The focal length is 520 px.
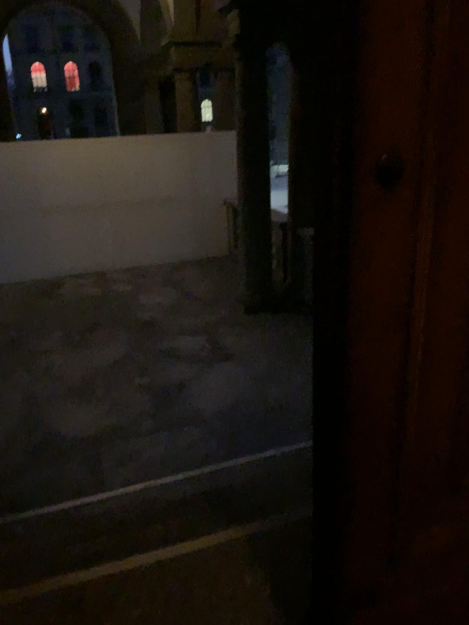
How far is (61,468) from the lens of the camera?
3723 mm

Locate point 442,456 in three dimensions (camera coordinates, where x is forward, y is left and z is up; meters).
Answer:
(1.36, -0.55, -0.40)

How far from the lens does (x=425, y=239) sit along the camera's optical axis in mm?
1100

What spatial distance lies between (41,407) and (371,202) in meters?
4.20

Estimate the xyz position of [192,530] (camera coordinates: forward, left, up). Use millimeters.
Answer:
(2176, 169, -937)

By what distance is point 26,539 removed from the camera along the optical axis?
8.07ft

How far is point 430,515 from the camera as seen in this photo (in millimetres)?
1405

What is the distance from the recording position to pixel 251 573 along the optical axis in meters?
1.85

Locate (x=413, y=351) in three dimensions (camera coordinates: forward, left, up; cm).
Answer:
(118, -41, -10)

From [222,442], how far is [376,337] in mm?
2972

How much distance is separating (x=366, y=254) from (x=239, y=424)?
10.8ft

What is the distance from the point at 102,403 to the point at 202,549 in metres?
2.85

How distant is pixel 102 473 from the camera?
143 inches

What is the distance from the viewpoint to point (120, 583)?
182 cm

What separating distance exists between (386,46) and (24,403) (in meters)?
4.51

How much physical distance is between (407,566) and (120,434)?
3040 millimetres

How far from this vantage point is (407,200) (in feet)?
3.49

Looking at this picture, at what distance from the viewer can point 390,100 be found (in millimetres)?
979
